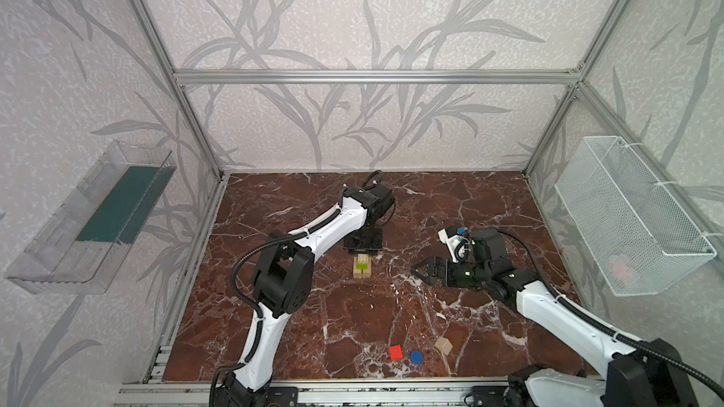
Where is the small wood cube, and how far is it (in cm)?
(444, 345), 82.6 cm
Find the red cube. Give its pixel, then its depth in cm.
(395, 351), 82.6 cm
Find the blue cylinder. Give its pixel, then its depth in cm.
(416, 356), 82.4 cm
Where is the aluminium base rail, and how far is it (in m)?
(373, 402), 0.765 m
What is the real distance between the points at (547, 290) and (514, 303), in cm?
6.2
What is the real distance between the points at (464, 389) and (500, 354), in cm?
12.9
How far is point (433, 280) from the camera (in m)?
0.74
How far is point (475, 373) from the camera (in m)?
0.80
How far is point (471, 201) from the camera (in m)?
1.16
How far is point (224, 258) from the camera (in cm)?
101.2
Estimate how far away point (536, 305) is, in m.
0.56
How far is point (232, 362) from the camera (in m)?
0.82
